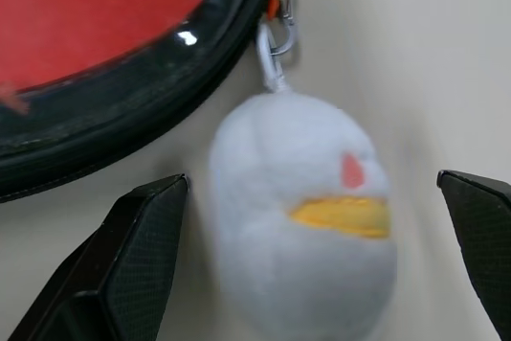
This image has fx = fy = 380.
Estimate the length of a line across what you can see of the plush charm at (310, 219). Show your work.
True size ≈ 3.9 cm
Opposite edges: (215, 229), (388, 211)
Apparent size = √((388 - 215)² + (229 - 211)²) = 174 px
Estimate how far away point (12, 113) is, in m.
0.087
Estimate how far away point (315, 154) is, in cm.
8.0
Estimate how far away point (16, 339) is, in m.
0.053
